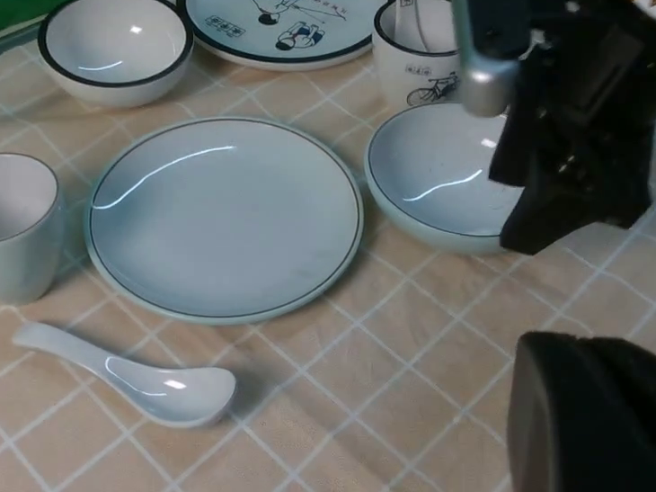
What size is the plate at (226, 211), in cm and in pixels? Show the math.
Physical size ≈ 17.9 cm
Edges: (84, 220), (363, 220)
Apparent size = 363 - 84 = 279 px
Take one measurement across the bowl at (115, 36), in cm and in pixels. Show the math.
Physical size ≈ 11.0 cm
Edges: (39, 48), (191, 48)
Apparent size = 191 - 39 = 152 px
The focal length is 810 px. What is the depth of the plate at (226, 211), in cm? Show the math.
Distance = focal length * physical size / apparent size = 810 * 17.9 / 279 = 52.0 cm
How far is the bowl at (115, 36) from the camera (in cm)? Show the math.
Distance = focal length * physical size / apparent size = 810 * 11.0 / 152 = 58.6 cm
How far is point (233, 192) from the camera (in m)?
0.557
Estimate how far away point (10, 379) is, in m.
0.460
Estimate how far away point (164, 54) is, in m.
0.619
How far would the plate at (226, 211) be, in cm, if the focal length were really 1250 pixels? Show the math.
Distance = focal length * physical size / apparent size = 1250 * 17.9 / 279 = 80.2 cm
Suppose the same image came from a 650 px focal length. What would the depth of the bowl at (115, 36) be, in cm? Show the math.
Distance = focal length * physical size / apparent size = 650 * 11.0 / 152 = 47.0 cm
